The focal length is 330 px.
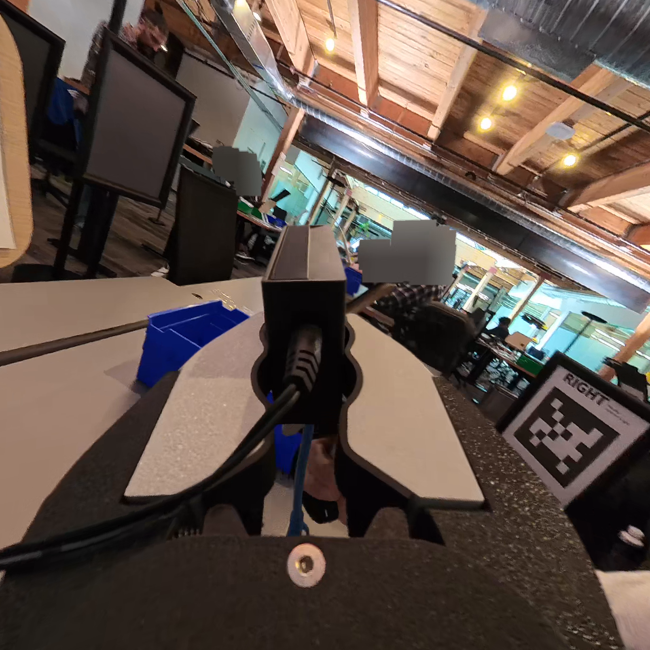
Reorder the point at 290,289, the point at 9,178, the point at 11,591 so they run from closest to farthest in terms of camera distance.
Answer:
the point at 11,591 < the point at 290,289 < the point at 9,178

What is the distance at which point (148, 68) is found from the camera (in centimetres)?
77.0

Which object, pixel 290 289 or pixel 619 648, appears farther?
pixel 290 289

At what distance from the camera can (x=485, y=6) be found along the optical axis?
209.9 cm

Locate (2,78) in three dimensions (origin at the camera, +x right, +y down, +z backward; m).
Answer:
(-0.298, -0.225, -0.295)

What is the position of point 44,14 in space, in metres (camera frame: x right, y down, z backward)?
(-3.085, -3.367, -3.554)

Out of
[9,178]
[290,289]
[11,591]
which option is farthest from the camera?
[9,178]

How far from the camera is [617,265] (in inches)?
202.39

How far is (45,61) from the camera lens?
787 millimetres

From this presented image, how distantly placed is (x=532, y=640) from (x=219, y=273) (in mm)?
1617

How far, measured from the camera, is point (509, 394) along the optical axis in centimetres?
428.1

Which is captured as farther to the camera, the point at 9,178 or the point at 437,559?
the point at 9,178

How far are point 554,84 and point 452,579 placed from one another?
3.86 m

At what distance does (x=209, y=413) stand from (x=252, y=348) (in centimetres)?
2.9

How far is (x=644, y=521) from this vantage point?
127.1cm

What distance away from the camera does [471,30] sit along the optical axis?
10.341 ft

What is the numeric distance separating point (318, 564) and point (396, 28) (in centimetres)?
542.5

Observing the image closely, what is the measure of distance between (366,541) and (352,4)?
4.80 meters

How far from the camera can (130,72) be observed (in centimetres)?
74.5

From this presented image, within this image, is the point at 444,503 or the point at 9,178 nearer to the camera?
the point at 444,503

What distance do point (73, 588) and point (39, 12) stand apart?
18.771 feet

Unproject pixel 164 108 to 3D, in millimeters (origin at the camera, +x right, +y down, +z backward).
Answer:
(-418, -553, -845)

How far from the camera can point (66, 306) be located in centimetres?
52.5
